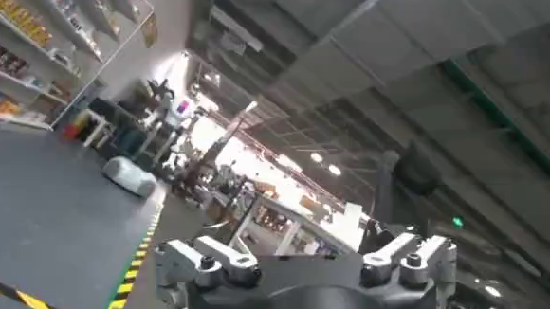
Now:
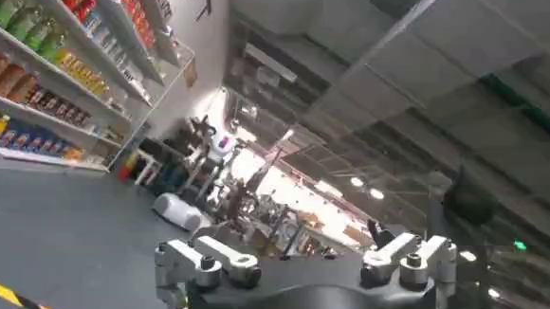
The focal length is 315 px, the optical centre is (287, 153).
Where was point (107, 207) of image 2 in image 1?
[49, 167]
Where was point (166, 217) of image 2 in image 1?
[117, 182]
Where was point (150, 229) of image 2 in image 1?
[99, 194]
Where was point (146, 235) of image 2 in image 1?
[94, 199]
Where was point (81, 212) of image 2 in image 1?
[16, 171]
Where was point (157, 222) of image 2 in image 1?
[107, 186]
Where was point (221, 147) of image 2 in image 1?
[179, 112]
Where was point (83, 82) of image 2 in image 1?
[19, 25]
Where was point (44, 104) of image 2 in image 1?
out of view
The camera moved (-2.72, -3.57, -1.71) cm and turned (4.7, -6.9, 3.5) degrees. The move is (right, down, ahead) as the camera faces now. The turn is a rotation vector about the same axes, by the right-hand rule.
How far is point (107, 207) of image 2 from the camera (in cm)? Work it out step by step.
In image 1: (49, 167)
Lens distortion: small
With the camera's turn undone = (49, 167) rotated by (-4.7, 6.9, -3.5) degrees = (104, 203)
Parallax in y = 203 - 207 = -4 px, too small to triangulate
Depth ≈ 296.1 cm
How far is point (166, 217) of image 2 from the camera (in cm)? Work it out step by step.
In image 1: (117, 182)
Lens distortion: small
With the camera's turn undone = (117, 182) rotated by (-4.7, 6.9, -3.5) degrees = (164, 215)
Parallax in x = 164 - 166 = -2 px, too small to triangulate
Depth ≈ 394.7 cm
